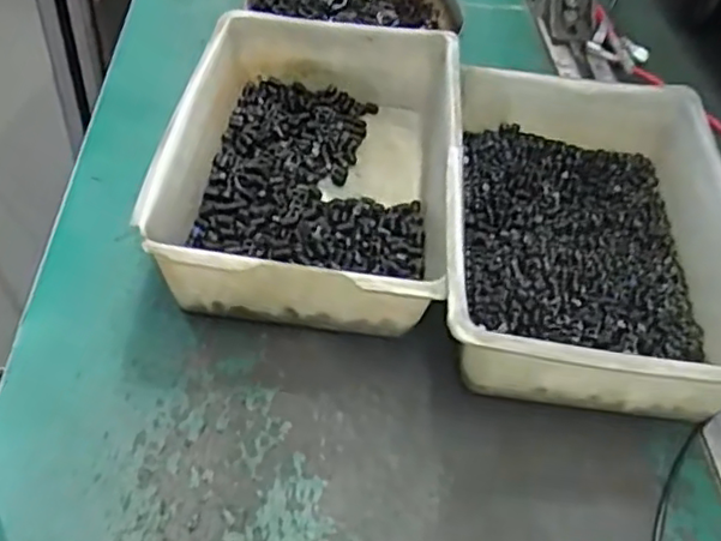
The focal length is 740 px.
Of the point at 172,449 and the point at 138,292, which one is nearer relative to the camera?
the point at 172,449

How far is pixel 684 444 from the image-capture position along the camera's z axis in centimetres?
31.2

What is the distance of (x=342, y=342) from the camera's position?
0.344 m

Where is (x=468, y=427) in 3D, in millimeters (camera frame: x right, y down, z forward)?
(46, 67, 315)

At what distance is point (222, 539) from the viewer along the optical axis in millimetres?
278

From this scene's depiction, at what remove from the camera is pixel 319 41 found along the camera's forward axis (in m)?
0.437

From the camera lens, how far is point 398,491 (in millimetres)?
296

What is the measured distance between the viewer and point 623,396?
0.994 feet

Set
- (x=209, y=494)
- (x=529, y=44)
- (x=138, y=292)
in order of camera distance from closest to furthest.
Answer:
(x=209, y=494)
(x=138, y=292)
(x=529, y=44)

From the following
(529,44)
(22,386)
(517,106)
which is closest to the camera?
(22,386)

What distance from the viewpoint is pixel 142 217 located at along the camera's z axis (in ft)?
1.015

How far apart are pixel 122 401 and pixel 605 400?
8.04 inches

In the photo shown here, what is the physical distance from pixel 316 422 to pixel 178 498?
0.203ft

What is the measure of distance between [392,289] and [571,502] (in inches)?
4.41

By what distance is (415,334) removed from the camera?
13.42 inches

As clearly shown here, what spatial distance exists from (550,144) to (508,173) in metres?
0.039

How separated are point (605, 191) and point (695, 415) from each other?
14.6cm

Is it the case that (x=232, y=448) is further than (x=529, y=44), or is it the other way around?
(x=529, y=44)

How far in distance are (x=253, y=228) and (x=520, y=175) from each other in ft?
0.492

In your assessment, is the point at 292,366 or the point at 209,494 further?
the point at 292,366

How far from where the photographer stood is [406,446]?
1.015 ft

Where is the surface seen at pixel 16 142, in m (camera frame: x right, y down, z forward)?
(-0.340, -0.127, 0.747)

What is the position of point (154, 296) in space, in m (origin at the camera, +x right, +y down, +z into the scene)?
(-0.097, 0.012, 0.355)
